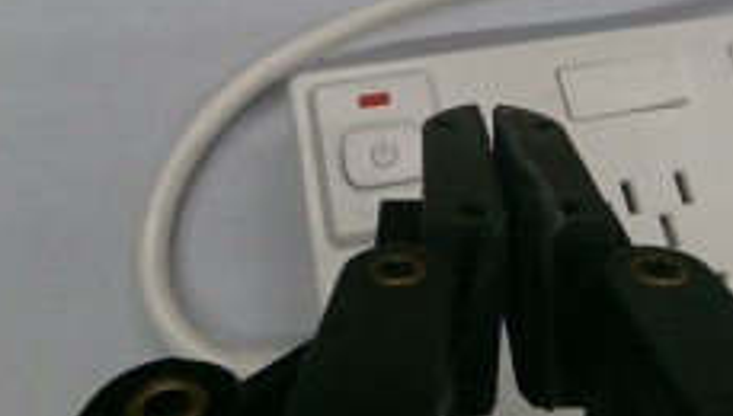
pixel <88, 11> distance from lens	19.6 cm
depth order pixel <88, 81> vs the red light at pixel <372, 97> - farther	pixel <88, 81>
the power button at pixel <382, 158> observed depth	15.0 cm
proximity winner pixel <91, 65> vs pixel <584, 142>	pixel <584, 142>
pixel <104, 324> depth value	16.9 cm
